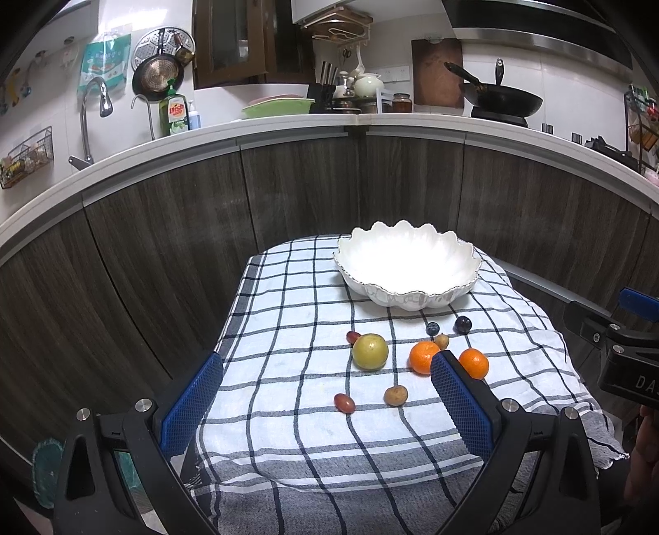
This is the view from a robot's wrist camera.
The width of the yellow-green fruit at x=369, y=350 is 1.8 inches.
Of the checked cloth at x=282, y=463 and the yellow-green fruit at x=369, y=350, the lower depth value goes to the checked cloth.
